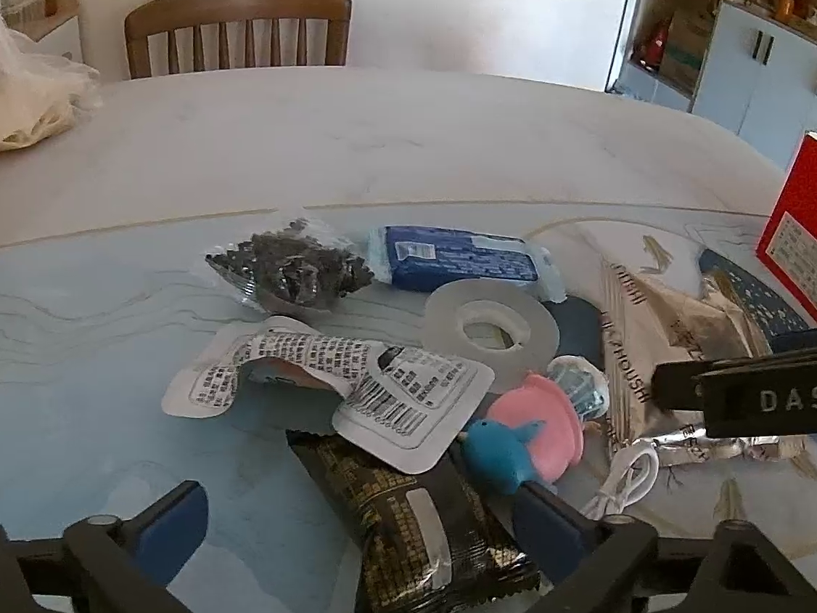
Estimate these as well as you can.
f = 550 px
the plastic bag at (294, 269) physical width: 4.4 cm
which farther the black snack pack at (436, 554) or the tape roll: the tape roll
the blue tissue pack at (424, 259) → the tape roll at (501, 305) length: 4.2 cm
